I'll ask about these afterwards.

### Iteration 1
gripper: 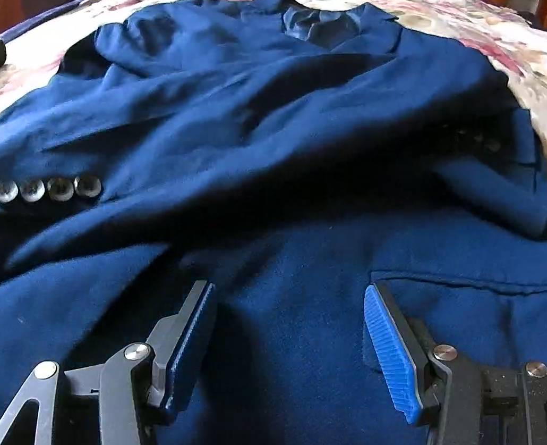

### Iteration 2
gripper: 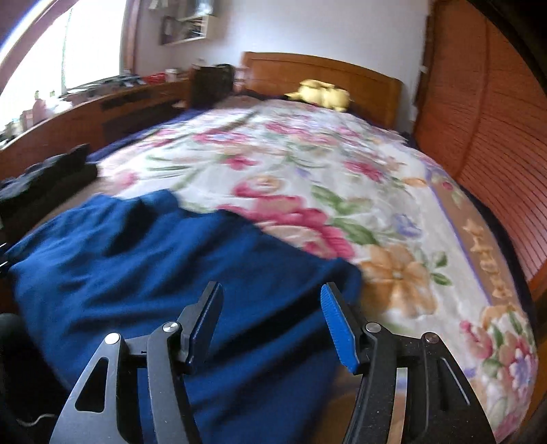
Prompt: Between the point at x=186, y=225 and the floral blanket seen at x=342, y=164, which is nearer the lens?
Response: Going with the point at x=186, y=225.

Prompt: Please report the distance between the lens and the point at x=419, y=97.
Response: Roughly 116.0cm from the viewpoint.

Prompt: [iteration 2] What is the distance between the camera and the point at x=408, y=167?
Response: The camera is 63.0cm from the point at x=408, y=167.

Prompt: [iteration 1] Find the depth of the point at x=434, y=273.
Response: That's 14.6cm.

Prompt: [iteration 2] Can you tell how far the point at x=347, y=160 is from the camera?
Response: The camera is 64.7cm from the point at x=347, y=160.

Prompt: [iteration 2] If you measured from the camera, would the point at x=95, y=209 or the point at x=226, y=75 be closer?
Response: I'd say the point at x=95, y=209.

